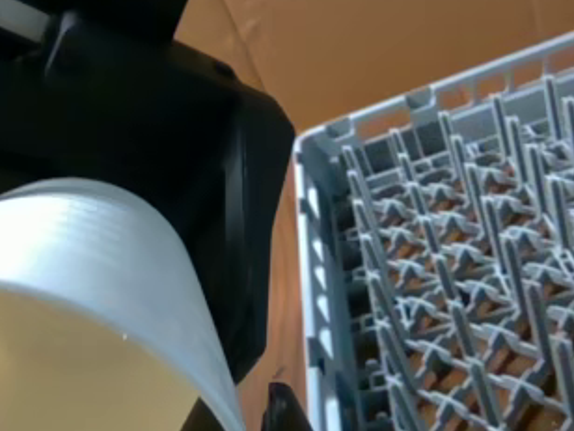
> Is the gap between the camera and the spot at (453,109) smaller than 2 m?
Yes
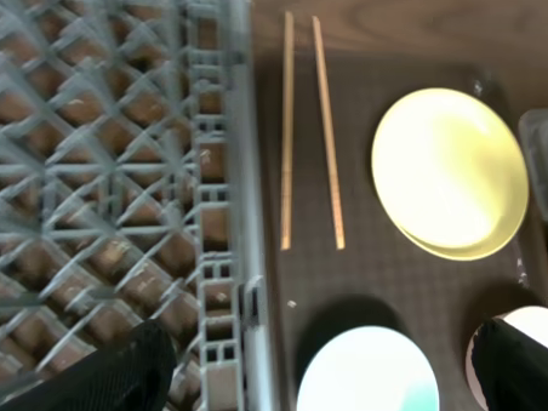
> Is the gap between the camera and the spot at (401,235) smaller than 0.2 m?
No
